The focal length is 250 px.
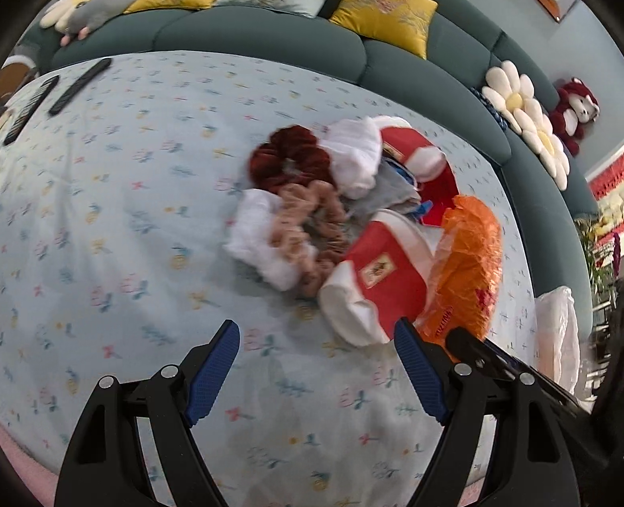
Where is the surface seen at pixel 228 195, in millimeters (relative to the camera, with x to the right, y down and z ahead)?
(-68, -47, 189)

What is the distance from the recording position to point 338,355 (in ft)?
0.535

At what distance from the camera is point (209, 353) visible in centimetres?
8.4

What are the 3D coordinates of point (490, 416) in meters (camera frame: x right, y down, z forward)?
(0.200, 0.184, 0.173)

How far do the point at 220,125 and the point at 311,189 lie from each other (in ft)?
0.473

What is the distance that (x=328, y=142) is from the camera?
0.695ft

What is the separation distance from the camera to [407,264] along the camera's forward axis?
17.2cm

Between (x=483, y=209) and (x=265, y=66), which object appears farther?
(x=265, y=66)

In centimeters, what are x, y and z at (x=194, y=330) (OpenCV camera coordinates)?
(-7.7, 5.0, 14.2)

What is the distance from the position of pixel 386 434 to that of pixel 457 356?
0.084 meters

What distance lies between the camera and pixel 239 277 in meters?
0.166

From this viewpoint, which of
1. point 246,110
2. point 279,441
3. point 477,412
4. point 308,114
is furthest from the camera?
point 308,114

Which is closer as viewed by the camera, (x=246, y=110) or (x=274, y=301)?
(x=274, y=301)

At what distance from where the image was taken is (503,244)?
0.288 metres

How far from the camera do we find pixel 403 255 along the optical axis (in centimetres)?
17.2

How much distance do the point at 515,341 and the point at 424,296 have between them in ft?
0.693

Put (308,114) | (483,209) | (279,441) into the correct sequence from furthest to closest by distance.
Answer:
(308,114) > (483,209) > (279,441)

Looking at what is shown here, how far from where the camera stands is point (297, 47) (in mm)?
533

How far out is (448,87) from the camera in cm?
65.9

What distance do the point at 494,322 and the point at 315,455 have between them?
0.240m

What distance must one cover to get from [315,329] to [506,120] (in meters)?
1.440

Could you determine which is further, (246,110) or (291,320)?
(246,110)

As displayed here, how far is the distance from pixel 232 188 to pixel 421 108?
74.1 centimetres
